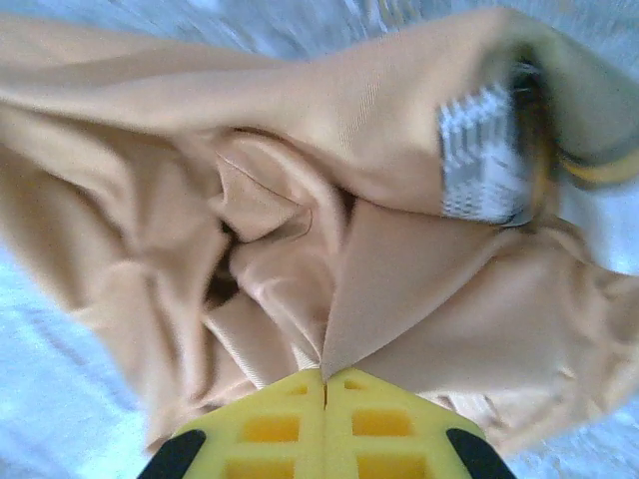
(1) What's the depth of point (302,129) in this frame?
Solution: 19 cm
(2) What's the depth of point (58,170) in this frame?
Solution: 25 cm
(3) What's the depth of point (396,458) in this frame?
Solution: 6 cm
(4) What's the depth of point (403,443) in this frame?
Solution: 6 cm
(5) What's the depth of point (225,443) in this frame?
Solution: 6 cm
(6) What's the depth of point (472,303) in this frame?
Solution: 19 cm
